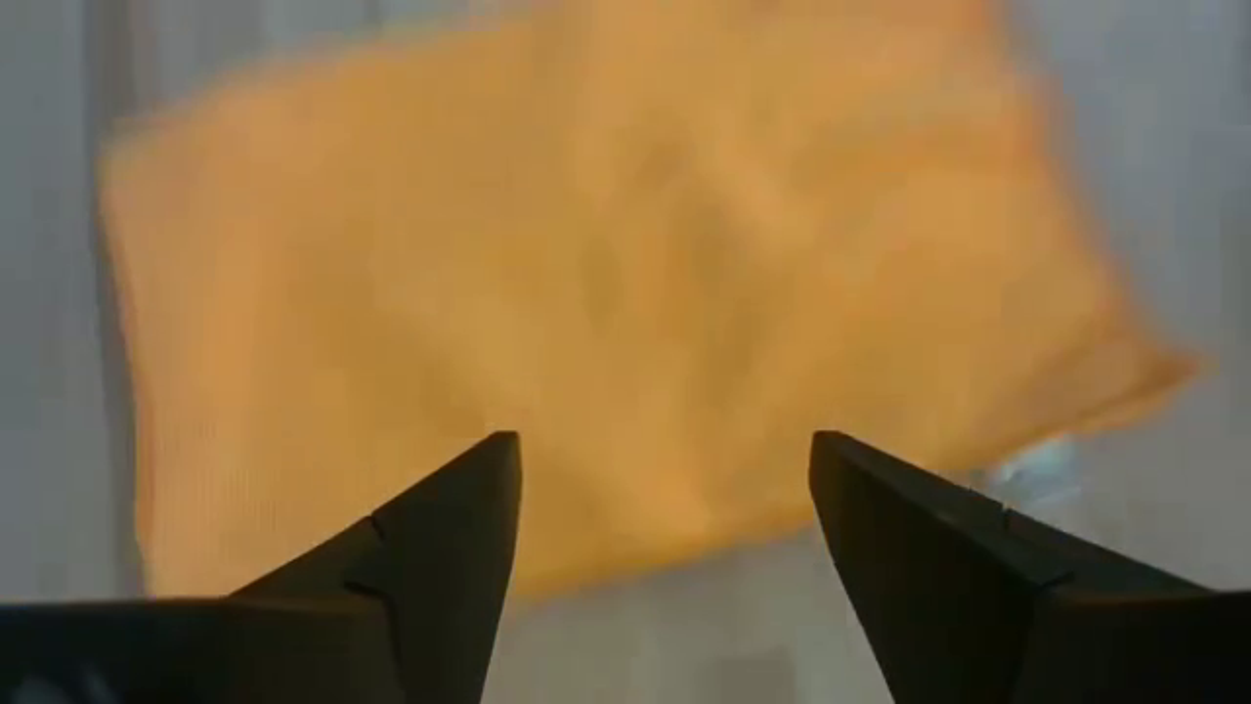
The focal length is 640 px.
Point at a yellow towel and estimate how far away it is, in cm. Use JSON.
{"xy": [667, 233], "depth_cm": 20.1}
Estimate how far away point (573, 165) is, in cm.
20.9
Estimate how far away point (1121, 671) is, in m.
0.05
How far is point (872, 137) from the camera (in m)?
0.20
